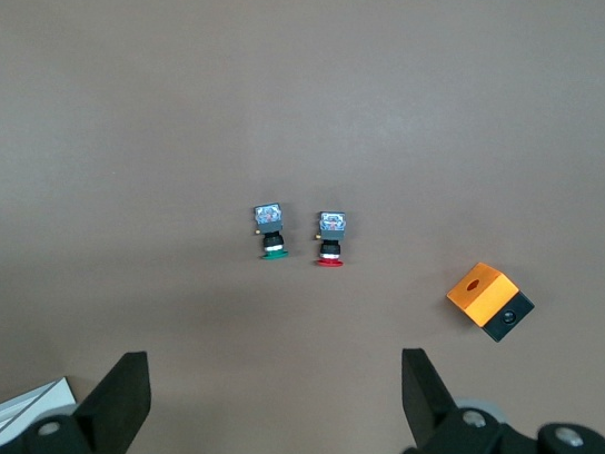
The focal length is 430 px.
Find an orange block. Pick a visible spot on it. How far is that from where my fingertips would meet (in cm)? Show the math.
Where the fingertips would meet: at (275, 357), depth ≈ 16.4 cm
Orange block: at (485, 288), depth ≈ 57.1 cm
Ahead = object depth - fingertip depth = 57.1 - 16.4 = 40.7 cm
Right of the fingertips ≈ 25.3 cm
Down from the fingertips ≈ 5.7 cm
Straight-line distance = √(ahead² + right² + down²) = √(40.7² + 25.3² + 5.7²) = 48.3 cm
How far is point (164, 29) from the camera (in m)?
0.613
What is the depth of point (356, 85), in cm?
62.1
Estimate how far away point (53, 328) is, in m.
0.648
